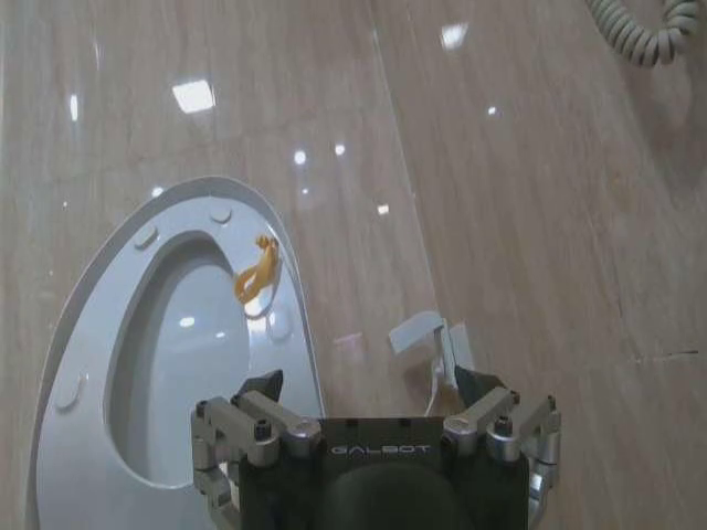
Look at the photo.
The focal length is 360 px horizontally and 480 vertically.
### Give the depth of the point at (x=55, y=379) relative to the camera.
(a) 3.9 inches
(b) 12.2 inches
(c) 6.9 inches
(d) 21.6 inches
d

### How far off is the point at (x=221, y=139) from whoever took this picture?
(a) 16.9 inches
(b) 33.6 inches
b

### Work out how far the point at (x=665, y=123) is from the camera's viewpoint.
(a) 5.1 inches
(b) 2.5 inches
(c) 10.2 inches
c

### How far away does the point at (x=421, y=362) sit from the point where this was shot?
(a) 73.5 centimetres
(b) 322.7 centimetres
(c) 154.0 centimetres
a

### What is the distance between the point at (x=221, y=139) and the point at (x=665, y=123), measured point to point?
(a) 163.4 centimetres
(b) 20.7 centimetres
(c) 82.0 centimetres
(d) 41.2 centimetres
c

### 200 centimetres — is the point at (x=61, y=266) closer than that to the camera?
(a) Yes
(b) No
a

